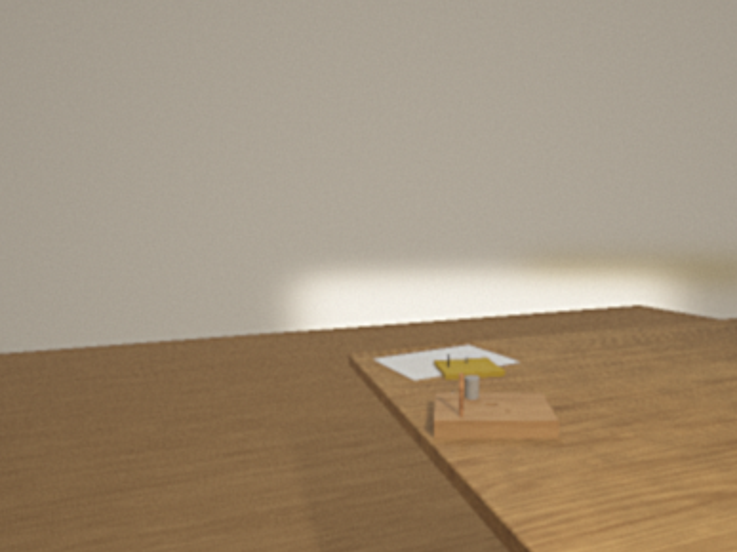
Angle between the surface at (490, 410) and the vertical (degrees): 90
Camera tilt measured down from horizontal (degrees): 5
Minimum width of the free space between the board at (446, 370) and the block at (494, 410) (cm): 17
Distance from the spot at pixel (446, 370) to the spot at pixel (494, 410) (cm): 30
